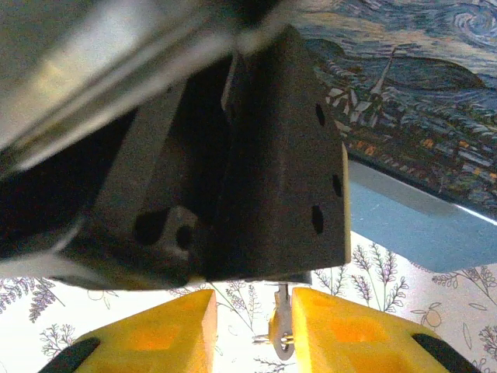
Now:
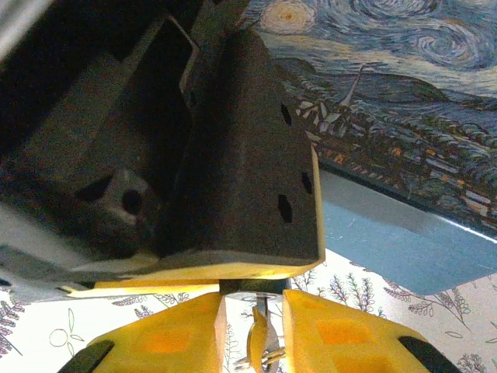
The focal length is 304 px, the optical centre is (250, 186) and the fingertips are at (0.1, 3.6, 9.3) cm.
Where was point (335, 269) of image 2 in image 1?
[358, 239]
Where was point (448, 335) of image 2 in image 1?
[471, 307]
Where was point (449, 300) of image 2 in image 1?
[475, 273]
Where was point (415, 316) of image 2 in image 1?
[438, 288]
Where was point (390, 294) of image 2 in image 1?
[413, 265]
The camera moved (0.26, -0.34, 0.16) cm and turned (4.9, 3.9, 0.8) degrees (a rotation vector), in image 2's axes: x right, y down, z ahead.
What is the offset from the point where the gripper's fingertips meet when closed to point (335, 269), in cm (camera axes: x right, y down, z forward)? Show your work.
Match in image 1: (358, 239)
Lens distortion: small
With the camera's turn undone = (358, 239) rotated by (-4.9, -3.9, -0.8) degrees = (338, 263)
Parallax in y = 263 - 269 = -6 px, too small to triangulate
Depth: about 18.2 cm
Right of the camera = (x - centre x) * depth / focal length = (335 - 250) * 18.2 / 304 = 5.1 cm
Down from the camera = (y - centre y) * depth / focal length = (269 - 186) * 18.2 / 304 = 5.0 cm
Offset = (right, down, depth) - fingertips = (5.1, 5.0, 18.2) - (0.1, 3.6, 9.3) = (5.0, 1.4, 8.9) cm
Is that point where the fingertips would close? no
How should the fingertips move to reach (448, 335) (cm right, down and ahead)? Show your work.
Match in image 1: (471, 307)
Lens distortion: small
With the camera's turn undone = (471, 307) rotated by (-4.9, -3.9, -0.8) degrees = (450, 329)
Parallax in y = 329 - 335 = -6 px, too small to triangulate
Depth: about 18.0 cm
Right of the camera: about 11.9 cm
Down from the camera: about 8.9 cm
Offset = (right, down, depth) - fingertips = (11.9, 8.9, 18.0) - (0.1, 3.6, 9.3) = (11.8, 5.3, 8.7) cm
Is that point where the fingertips would close? no
